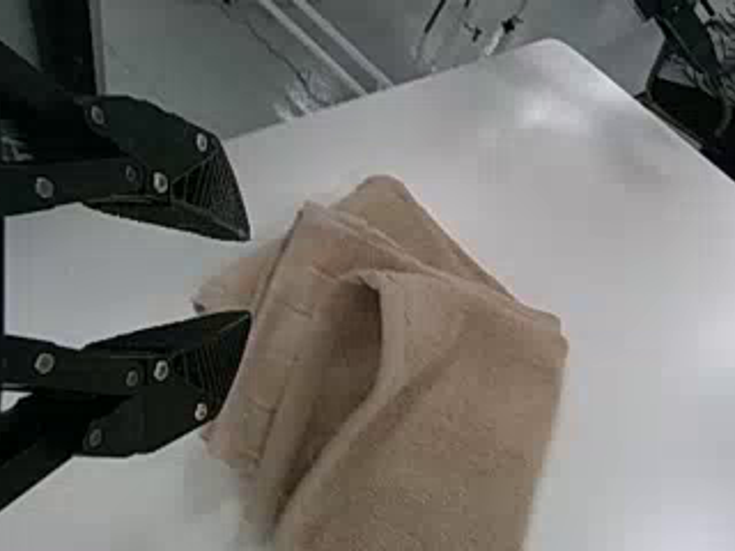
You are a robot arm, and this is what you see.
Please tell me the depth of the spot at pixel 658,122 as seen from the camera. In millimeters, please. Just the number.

714

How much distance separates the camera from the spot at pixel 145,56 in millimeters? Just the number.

1659

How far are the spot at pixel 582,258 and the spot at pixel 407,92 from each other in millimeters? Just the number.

249

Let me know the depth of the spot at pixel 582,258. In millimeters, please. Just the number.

461

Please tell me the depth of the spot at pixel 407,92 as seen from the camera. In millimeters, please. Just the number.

523

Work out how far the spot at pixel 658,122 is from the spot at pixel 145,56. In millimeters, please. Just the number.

1556

